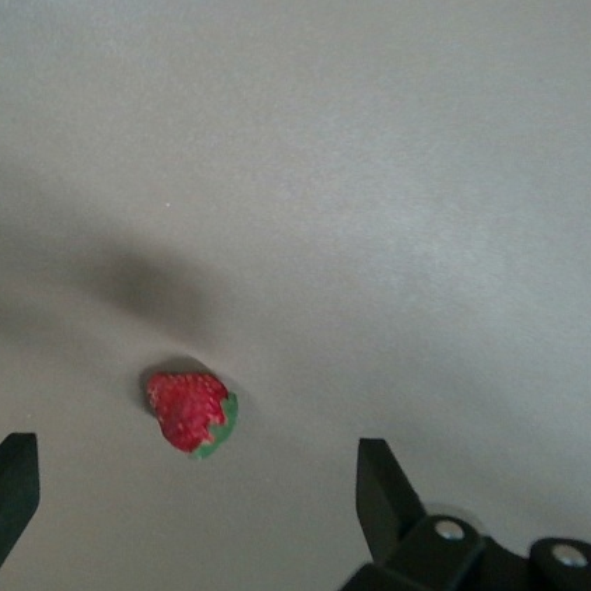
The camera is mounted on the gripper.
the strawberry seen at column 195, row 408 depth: 8.1 inches.
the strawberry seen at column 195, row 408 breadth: 1.2 inches.
